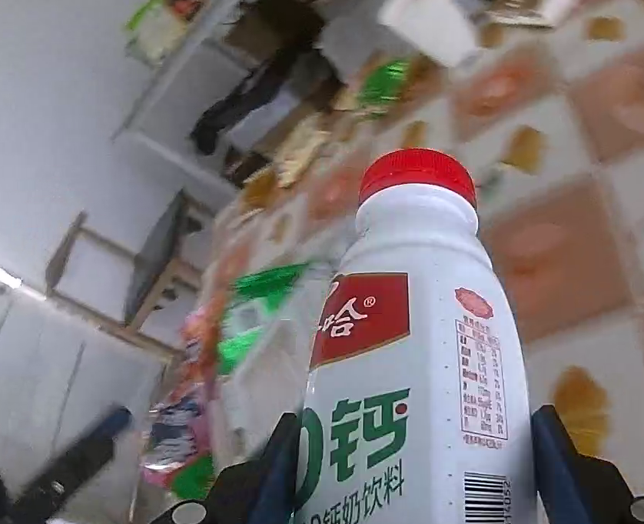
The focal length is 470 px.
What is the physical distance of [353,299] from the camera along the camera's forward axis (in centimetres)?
12.0

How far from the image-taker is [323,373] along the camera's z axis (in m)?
0.112

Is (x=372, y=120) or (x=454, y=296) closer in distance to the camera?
(x=454, y=296)

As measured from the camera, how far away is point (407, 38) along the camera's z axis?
17.41 inches

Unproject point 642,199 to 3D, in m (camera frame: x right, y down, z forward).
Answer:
(0.168, -0.037, 0.209)

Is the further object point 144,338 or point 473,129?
point 144,338

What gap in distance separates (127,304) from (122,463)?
2.814 feet

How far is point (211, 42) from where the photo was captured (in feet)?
5.955

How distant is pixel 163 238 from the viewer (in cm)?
147.8

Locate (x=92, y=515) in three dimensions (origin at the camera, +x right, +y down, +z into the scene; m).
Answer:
(-1.053, 1.037, 1.669)

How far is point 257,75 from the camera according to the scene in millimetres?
1490

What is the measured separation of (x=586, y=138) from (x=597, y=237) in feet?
0.267

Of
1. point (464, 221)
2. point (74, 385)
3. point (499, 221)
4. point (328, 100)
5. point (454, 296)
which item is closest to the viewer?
point (454, 296)

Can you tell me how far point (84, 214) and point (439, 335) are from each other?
70.75 inches

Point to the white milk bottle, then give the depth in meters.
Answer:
(413, 459), 0.087 meters

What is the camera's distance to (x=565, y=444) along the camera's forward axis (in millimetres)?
88

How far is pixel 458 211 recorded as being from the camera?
13.9cm

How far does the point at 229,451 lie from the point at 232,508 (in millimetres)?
256
